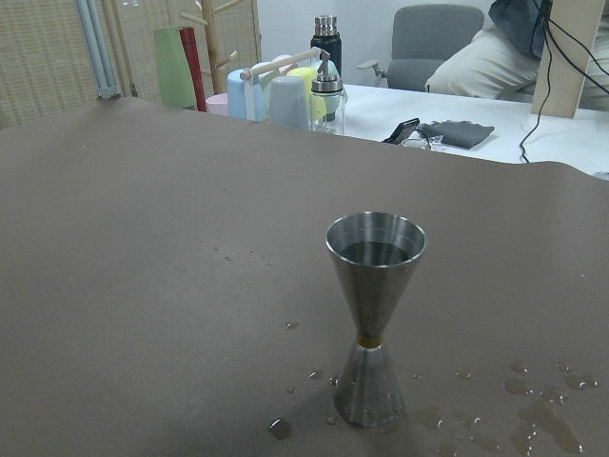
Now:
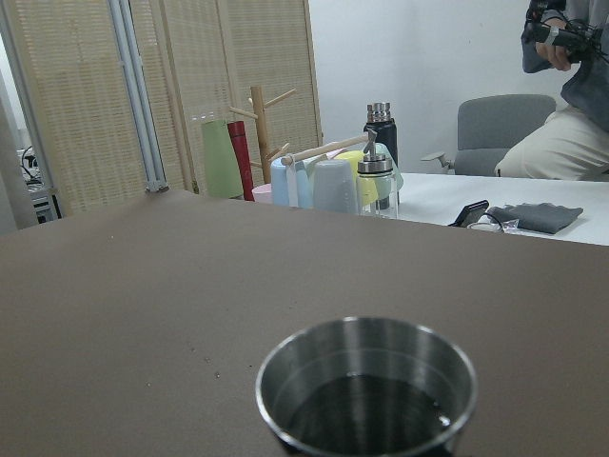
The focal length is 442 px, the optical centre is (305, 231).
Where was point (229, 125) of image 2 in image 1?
[181, 32]
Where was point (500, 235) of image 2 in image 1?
[427, 152]
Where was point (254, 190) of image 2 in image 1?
[208, 101]
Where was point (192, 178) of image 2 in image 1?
[130, 80]
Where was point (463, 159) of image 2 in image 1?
[396, 68]
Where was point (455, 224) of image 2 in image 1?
[390, 139]
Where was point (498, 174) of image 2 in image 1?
[427, 90]
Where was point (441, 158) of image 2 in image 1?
[375, 66]
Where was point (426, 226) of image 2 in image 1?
[371, 142]
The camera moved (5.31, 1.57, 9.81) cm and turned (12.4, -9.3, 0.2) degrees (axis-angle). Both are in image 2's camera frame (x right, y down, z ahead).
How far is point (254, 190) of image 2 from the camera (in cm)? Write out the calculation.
In image 1: (208, 101)
Lens distortion: small
Without the rotation = (208, 101) rotated by (-12.4, 9.3, -0.2) degrees = (283, 202)
Shift in x = 283 − 254 = 29 px
Pixels from centre = 283 − 305 = -22 px
Depth = (focal length × move right − pixels from centre × move ahead) ÷ shift = (442 × 5.31 − (-22) × 9.81) ÷ 29 = (2347.02 − (-215.82)) ÷ 29 = 2562.84 ÷ 29 = 88.4 cm
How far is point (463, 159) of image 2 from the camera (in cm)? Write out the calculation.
In image 1: (396, 68)
Lens distortion: small
Without the rotation = (396, 68) rotated by (-12.4, 9.3, -0.2) degrees = (467, 165)
Shift in y = 165 − 159 = 6 px, too small to triangulate
Depth by eye ≈ 219.1 cm
